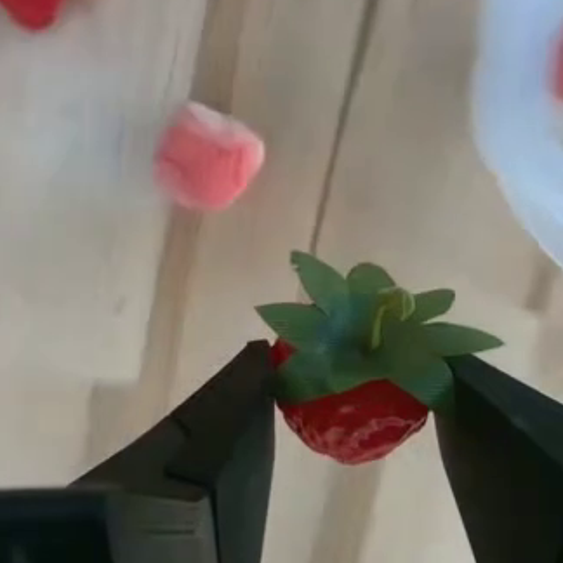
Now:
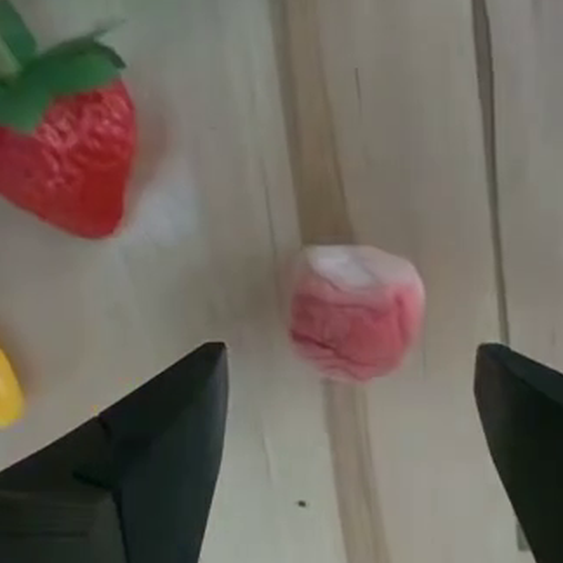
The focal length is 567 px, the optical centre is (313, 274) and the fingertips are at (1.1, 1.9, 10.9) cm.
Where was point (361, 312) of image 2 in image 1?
[211, 147]
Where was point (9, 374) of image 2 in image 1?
out of view
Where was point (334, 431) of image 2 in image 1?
[168, 238]
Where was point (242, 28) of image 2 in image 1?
out of view
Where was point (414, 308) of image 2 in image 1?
[251, 160]
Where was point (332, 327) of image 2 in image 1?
[187, 153]
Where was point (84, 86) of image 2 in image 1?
out of view
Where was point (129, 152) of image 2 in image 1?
out of view
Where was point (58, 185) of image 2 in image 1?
out of view
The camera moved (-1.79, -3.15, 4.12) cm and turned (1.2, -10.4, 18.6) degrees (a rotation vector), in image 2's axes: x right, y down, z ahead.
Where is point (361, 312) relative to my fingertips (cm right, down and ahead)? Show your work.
In image 1: (211, 147)
Lens distortion: small
Without the rotation = (211, 147) rotated by (-1.2, 10.4, -18.6) degrees = (281, 184)
Parallax in y = 184 - 312 = -128 px
Pixels from centre = 184 - 274 = -90 px
Depth = (focal length * move down - pixels from centre * move ahead) / parallax = (567 * (-3.15) - (-90) * 4.12) / (-128) = (-1786.05 - (-370.8)) / (-128) = -1415.25 / (-128) = 11.1 cm
Right of the camera = (x - centre x) * depth / focal length = (361 - 313) * 11.1 / 567 = 0.9 cm
Down from the camera = (y - centre y) * depth / focal length = (312 - 274) * 11.1 / 567 = 0.7 cm
From the fingertips = (right, down, depth) - fingertips = (0.9, 0.7, 11.1) - (1.1, 1.9, 10.9) = (-0.2, -1.2, 0.2) cm
Would the fingertips close on that exact spot? maybe
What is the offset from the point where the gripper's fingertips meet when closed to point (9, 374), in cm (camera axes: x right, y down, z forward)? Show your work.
In image 1: out of view, so can't triangulate
Depth by eye ~ 12.2 cm
Right of the camera = (x - centre x) * depth / focal length = (9 - 313) * 12.2 / 567 = -6.5 cm
Down from the camera = (y - centre y) * depth / focal length = (374 - 274) * 12.2 / 567 = 2.2 cm
From the fingertips = (right, down, depth) - fingertips = (-6.5, 2.2, 12.2) - (1.1, 1.9, 10.9) = (-7.6, 0.3, 1.3) cm
Would the fingertips close on that exact spot? no
